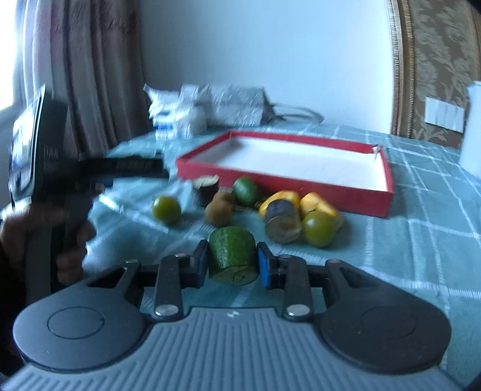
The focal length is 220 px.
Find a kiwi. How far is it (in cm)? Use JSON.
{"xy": [219, 210], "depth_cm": 23.6}
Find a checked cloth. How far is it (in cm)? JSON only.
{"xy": [406, 241], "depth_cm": 18.3}
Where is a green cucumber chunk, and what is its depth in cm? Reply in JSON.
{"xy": [233, 257], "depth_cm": 11.6}
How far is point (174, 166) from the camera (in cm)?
41.6
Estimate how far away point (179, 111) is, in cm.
58.2
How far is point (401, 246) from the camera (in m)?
0.178
